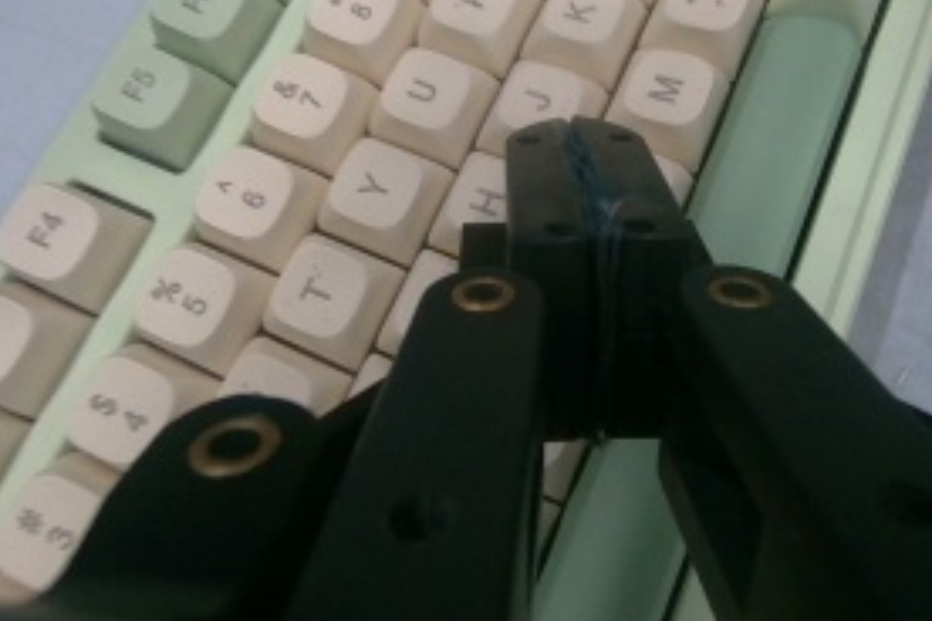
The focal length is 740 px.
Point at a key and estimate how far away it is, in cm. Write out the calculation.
Location: (359, 11)
Edge pixels: (316, 3), (409, 43)
Span in pixels = sqrt((409 - 316)**2 + (43 - 3)**2) = 101 px
Real span ~ 1.8 cm
Distance = focal length * real span / span in pixels = 740 * 1.8 / 101 = 13.2 cm
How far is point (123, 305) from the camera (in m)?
0.121
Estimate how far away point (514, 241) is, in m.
0.084
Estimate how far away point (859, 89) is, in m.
0.123
